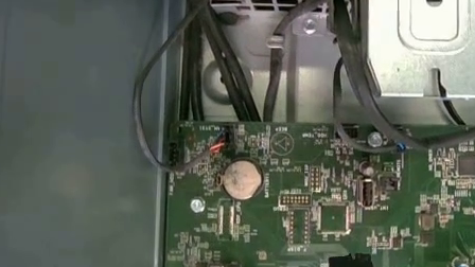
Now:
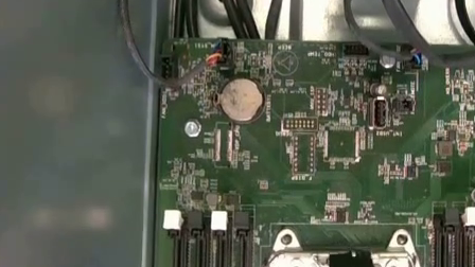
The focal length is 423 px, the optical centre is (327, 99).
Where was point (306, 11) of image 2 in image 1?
[302, 88]
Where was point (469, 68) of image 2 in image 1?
[450, 147]
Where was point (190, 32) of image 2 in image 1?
[194, 112]
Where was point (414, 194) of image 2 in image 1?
[399, 263]
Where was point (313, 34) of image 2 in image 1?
[307, 112]
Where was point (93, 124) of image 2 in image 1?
[111, 224]
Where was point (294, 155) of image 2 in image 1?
[290, 228]
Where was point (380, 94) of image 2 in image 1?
[367, 176]
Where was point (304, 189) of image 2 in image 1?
[299, 259]
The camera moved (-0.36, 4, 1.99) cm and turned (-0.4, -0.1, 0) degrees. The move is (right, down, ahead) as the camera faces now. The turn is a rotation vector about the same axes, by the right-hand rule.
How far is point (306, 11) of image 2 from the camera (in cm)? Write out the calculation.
In image 1: (302, 88)
Lens distortion: small
Without the rotation = (302, 88) rotated by (0.4, 0.1, 0) degrees = (303, 85)
Disparity in y = 85 - 11 = 74 px
Pixels from centre = 85 - 99 = -14 px
Depth = (focal length × move down - pixels from centre × move ahead) / disparity = (423 × 4 - (-14) × 1.99) / 74 = (1692 - (-27.86)) / 74 = 1719.86 / 74 = 23.2 cm
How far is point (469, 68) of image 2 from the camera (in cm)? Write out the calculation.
In image 1: (450, 147)
Lens distortion: small
Without the rotation = (450, 147) rotated by (0.4, 0.1, 0) degrees = (451, 144)
Disparity in y = 144 - 68 = 76 px
Pixels from centre = 144 - 99 = 45 px
Depth = (focal length × move down - pixels from centre × move ahead) / disparity = (423 × 4 - 45 × 1.99) / 76 = (1692 - 89.55) / 76 = 1602.45 / 76 = 21.1 cm
